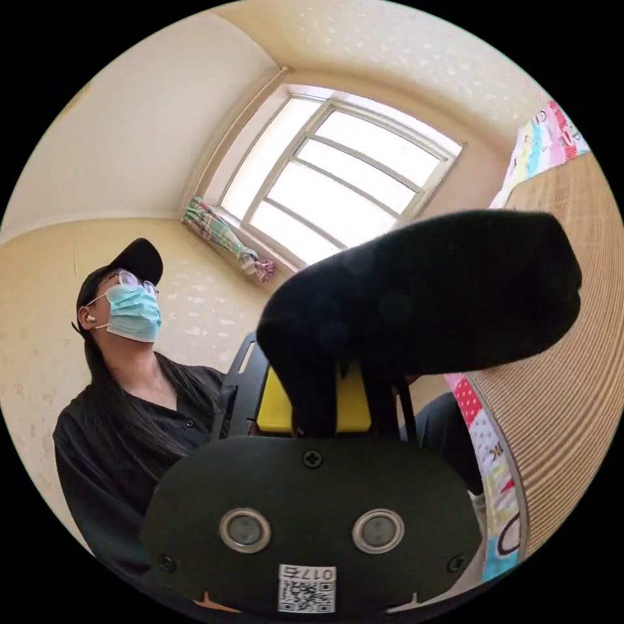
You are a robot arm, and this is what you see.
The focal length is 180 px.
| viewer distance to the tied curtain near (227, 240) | 1.60 m. |
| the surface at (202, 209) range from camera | 1.64 m. |
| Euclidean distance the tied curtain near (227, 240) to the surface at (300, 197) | 0.86 m. |
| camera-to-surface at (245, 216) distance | 1.87 m. |
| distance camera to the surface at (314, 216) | 1.64 m. |
